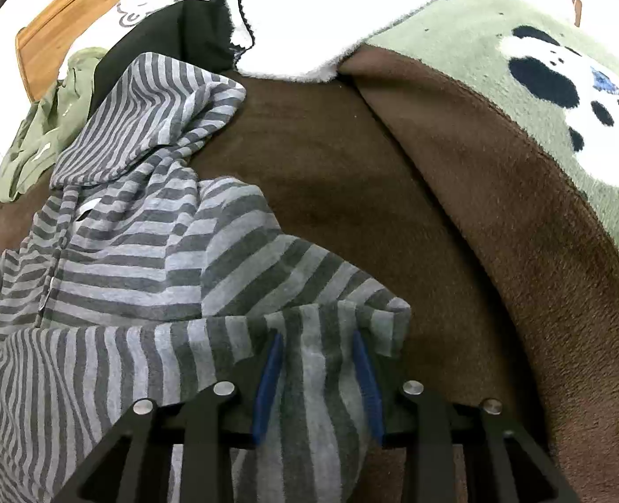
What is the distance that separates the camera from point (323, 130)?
0.681 feet

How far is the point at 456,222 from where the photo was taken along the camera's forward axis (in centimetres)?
12.8

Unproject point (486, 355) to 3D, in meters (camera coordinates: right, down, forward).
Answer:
(0.084, 0.048, 0.102)

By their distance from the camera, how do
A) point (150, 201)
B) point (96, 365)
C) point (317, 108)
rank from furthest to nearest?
point (317, 108), point (150, 201), point (96, 365)

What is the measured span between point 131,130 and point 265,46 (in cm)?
19.1

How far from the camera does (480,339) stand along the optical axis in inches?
4.22

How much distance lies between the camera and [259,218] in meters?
0.131

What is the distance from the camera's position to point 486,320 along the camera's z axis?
0.111 meters

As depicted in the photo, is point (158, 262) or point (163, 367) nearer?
point (163, 367)

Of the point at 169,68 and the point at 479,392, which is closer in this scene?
the point at 479,392

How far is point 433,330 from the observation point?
0.115 m

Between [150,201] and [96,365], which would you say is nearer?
[96,365]

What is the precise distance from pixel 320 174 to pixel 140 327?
0.473 ft

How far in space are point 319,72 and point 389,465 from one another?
0.322 meters

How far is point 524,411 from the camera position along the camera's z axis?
82 mm

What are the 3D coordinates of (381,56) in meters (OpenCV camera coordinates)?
(0.056, -0.156, 0.171)

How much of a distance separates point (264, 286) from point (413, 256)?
7.9 centimetres

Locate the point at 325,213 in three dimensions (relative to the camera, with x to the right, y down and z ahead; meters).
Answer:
(0.009, -0.022, 0.160)

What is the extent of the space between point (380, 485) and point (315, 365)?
6.5 cm

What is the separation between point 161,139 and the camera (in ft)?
0.610

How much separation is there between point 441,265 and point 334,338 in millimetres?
73

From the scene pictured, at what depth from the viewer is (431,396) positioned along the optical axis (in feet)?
0.215

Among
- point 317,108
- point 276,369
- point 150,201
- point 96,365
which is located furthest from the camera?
point 317,108
